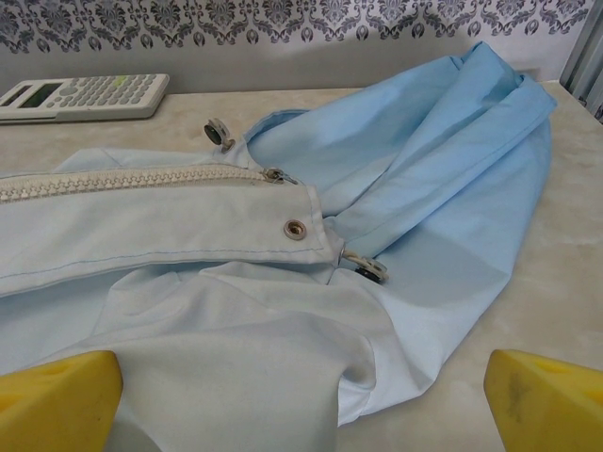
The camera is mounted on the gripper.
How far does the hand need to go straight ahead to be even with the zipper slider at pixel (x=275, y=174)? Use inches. Approximately 4.9 in.
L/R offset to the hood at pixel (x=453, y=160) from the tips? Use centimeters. Right 9.7 cm.
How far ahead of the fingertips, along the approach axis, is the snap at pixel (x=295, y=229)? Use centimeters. Approximately 8.8 cm.
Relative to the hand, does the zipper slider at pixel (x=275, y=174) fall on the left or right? Left.
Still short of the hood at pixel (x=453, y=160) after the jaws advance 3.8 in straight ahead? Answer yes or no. Yes.
